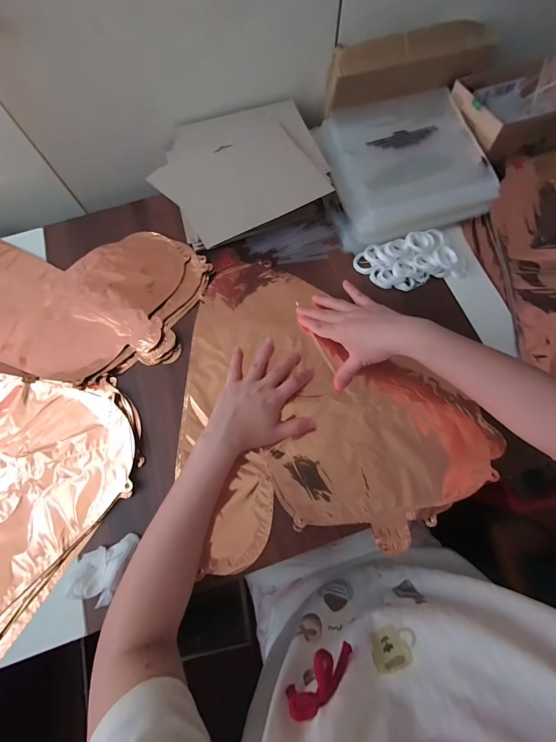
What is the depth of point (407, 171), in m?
0.440
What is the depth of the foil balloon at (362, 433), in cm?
40.3
